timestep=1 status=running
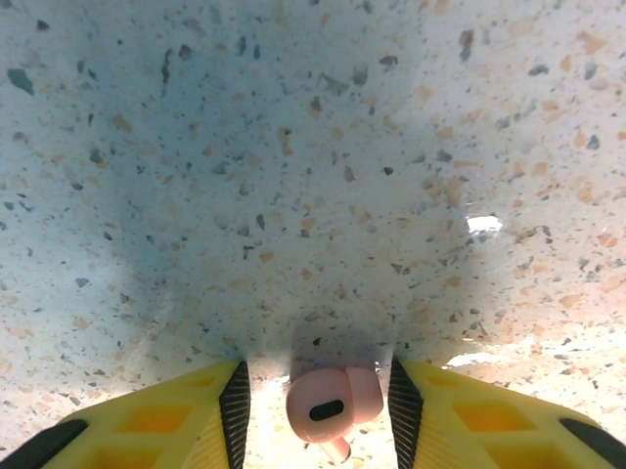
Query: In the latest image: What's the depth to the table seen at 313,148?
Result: Roughly 6.7 cm from the viewpoint.
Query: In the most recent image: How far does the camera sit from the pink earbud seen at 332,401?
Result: I'd say 8.1 cm.
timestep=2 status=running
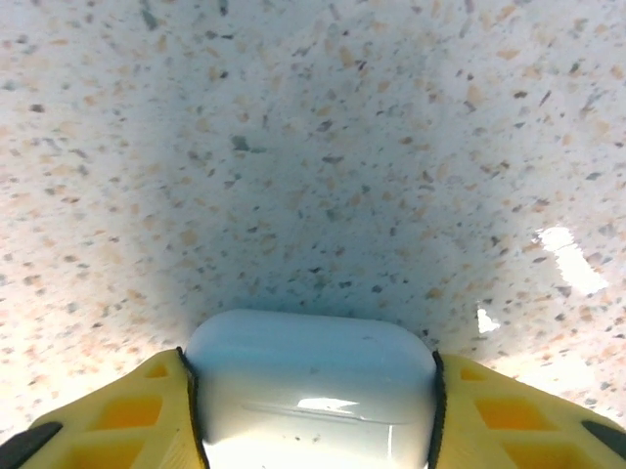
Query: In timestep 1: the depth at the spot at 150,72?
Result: The depth is 6.1 cm.
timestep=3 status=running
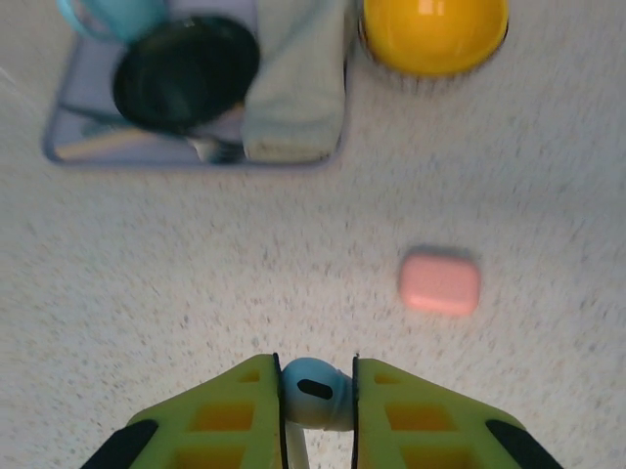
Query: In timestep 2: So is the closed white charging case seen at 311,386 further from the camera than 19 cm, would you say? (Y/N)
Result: N
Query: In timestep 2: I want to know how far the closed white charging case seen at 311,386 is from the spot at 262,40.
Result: Around 7.2 cm.
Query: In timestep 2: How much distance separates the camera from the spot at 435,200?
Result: Estimated at 8.5 cm.
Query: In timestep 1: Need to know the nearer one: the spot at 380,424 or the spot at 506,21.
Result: The spot at 506,21 is closer to the camera.
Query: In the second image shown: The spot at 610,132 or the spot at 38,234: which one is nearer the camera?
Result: The spot at 610,132, I think.
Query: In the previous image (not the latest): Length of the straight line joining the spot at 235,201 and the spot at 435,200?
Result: About 4.6 cm, straight-line.
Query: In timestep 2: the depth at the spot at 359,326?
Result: Maybe 8.5 cm.
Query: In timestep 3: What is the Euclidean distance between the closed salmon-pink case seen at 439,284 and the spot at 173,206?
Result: roughly 24.5 cm
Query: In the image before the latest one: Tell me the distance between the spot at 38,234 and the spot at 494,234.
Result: My estimate is 11.3 cm.
